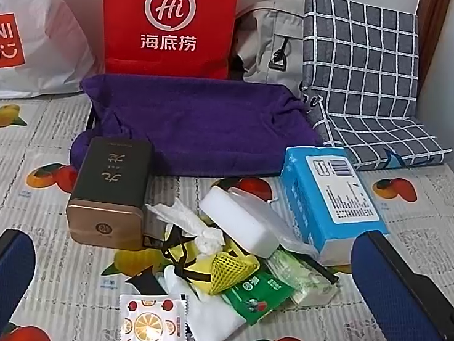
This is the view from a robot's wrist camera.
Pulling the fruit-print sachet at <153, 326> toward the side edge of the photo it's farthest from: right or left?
Right

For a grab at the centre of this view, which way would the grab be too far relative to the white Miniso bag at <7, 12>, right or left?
Right

